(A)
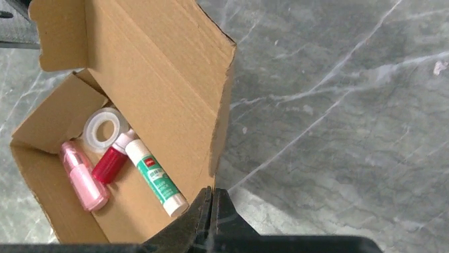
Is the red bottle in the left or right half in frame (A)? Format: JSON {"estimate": "left"}
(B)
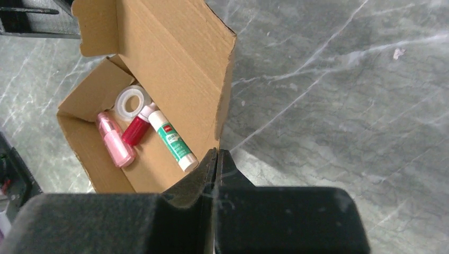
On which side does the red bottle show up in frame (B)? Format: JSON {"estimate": "left"}
